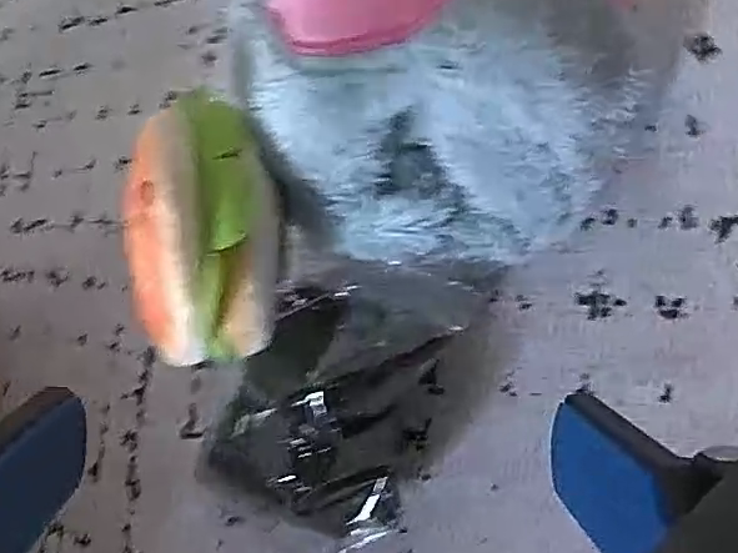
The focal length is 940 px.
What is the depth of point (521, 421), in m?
0.205
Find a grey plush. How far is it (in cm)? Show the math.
Location: (471, 142)
Opposite edges: (262, 143), (612, 5)
Apparent size = sqrt((612 - 262)**2 + (143 - 5)**2) = 376 px
Actual size ~ 7.6 cm
Distance from the camera = focal length * actual size / apparent size = 940 * 7.6 / 376 = 19.0 cm
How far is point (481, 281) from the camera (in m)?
0.218
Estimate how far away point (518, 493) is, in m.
0.198
